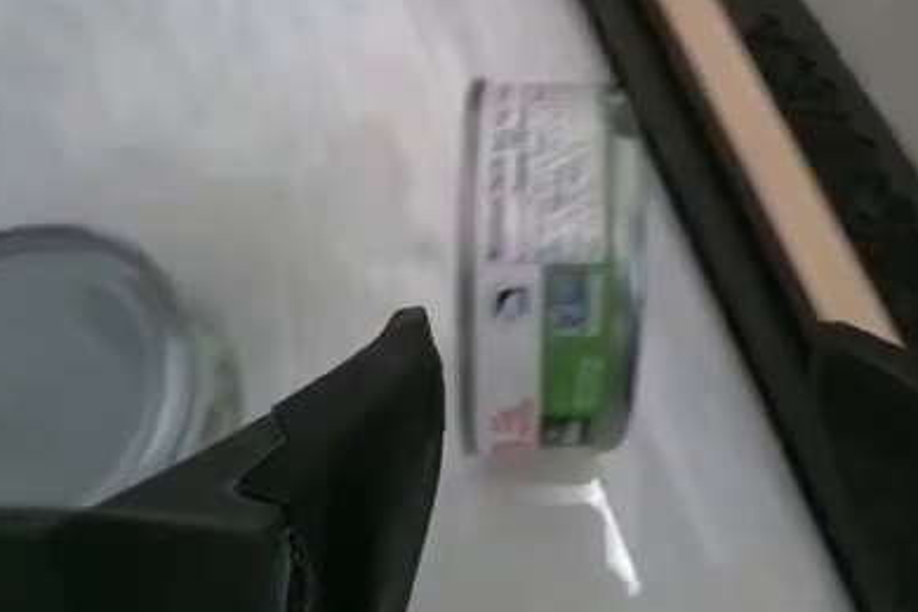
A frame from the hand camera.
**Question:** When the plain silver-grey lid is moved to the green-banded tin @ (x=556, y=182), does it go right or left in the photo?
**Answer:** right

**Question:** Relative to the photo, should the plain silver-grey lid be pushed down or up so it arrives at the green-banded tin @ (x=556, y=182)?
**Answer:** up

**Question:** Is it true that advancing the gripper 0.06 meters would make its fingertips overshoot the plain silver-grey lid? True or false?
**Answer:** true

